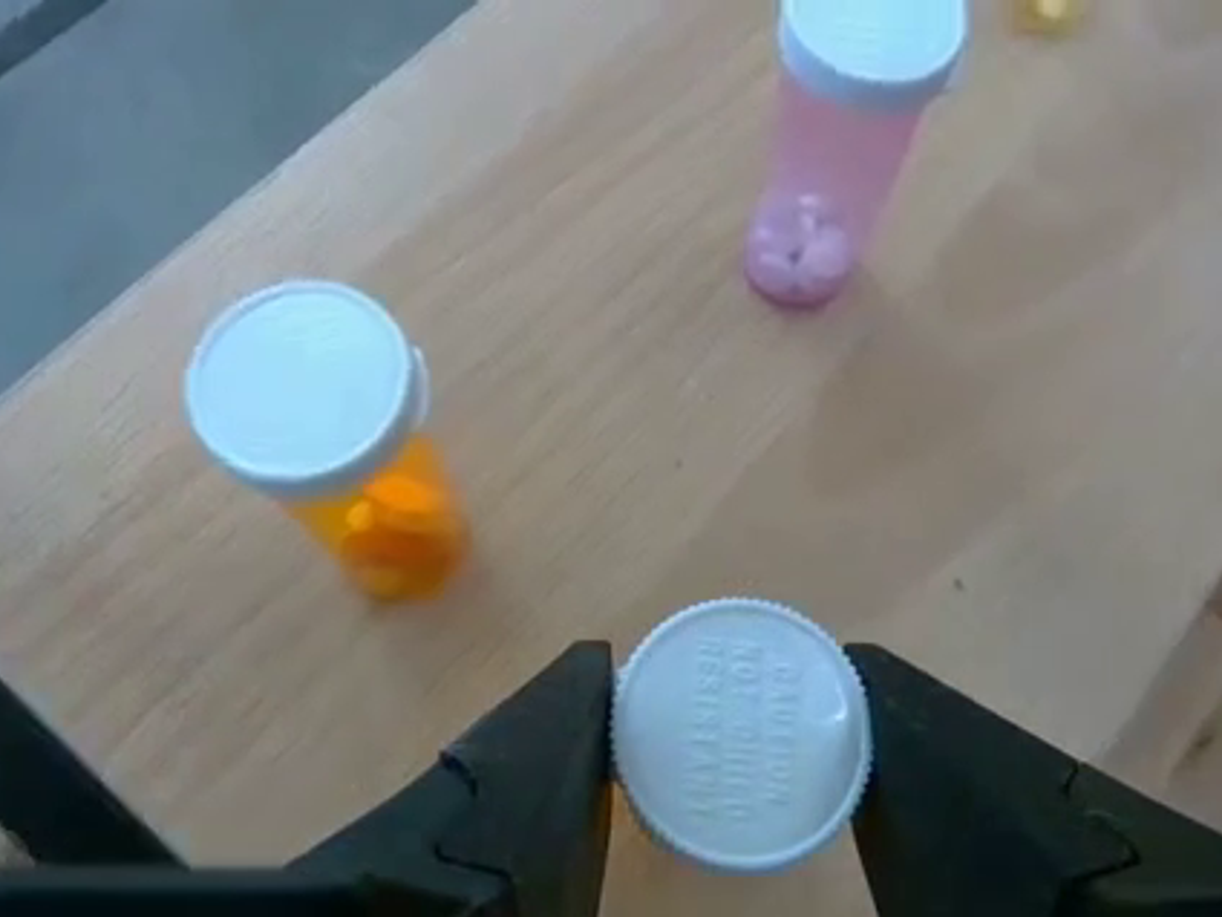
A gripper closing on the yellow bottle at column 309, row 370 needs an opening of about 2 centimetres.
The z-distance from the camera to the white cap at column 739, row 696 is 9 centimetres.
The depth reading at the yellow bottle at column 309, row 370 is 11 centimetres.
